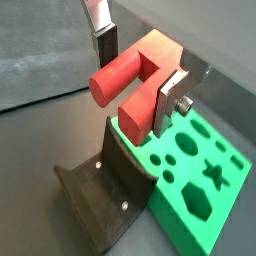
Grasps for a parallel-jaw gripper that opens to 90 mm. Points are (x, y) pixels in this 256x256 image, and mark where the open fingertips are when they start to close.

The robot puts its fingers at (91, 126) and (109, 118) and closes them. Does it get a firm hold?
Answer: No

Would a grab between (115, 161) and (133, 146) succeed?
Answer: Yes

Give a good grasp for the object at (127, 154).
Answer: [[120, 161], [133, 151]]

